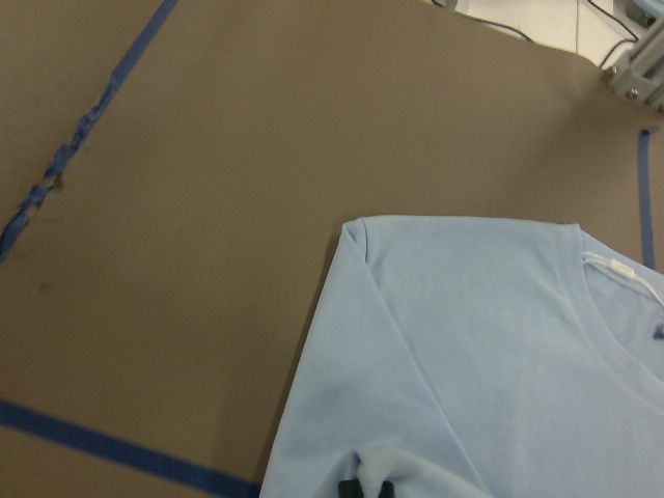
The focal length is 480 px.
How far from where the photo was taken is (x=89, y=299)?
257 mm

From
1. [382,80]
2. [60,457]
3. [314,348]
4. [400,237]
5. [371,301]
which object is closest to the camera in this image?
[60,457]

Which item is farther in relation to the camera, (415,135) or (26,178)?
(415,135)

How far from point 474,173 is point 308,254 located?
143 millimetres

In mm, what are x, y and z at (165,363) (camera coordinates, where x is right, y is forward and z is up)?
(-86, 250, -58)

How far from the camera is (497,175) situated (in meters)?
0.355

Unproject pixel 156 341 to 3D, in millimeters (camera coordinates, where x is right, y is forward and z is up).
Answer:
(-93, 254, -47)

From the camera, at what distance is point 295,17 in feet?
1.257

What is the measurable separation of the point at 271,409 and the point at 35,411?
0.112 m

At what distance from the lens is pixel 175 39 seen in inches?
13.70

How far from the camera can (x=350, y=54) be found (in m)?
0.378

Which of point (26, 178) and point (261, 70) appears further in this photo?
point (261, 70)

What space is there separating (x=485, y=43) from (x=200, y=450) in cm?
38.7

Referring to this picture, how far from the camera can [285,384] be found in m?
0.258

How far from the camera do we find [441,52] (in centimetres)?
40.1

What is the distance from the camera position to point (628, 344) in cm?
31.5

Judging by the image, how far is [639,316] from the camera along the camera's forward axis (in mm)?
326

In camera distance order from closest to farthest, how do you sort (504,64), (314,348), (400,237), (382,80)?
(314,348)
(400,237)
(382,80)
(504,64)

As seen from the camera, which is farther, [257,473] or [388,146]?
[388,146]

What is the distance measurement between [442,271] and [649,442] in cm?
15.9

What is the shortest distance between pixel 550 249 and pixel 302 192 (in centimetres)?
17.6

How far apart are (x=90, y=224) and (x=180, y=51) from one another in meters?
0.148

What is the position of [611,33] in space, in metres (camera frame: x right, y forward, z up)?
(0.378, 0.651, 0.296)
